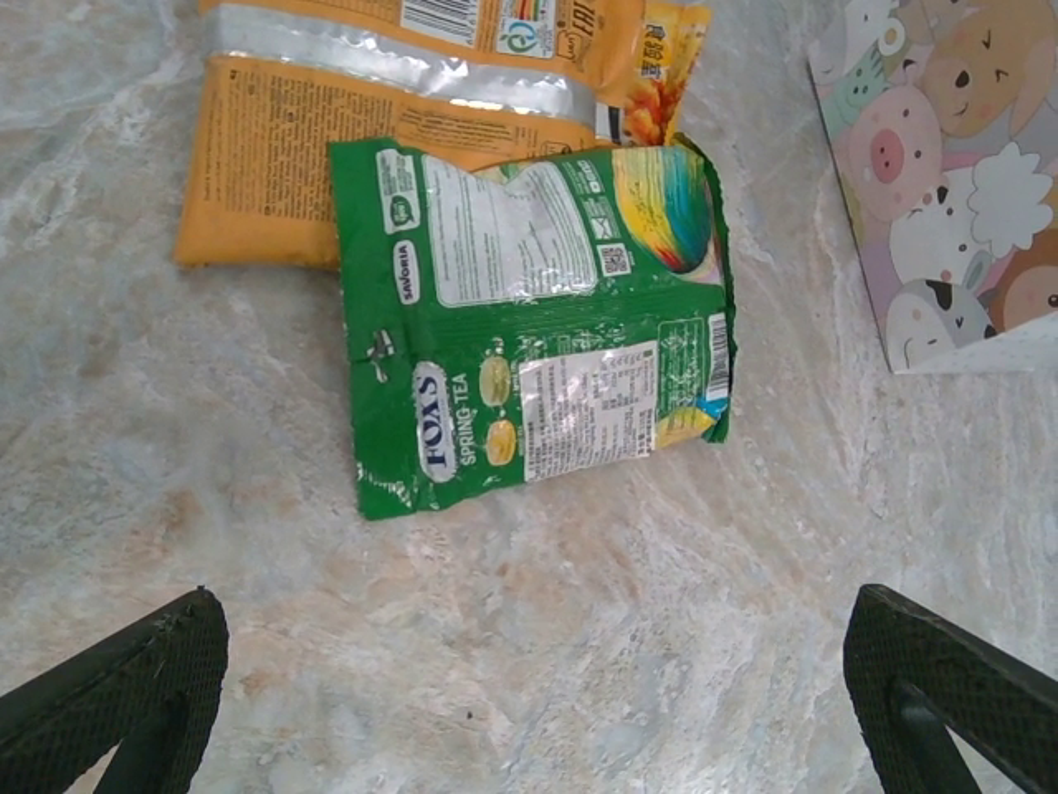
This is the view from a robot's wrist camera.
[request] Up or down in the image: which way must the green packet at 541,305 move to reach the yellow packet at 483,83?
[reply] Up.
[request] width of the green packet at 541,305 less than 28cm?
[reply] Yes.
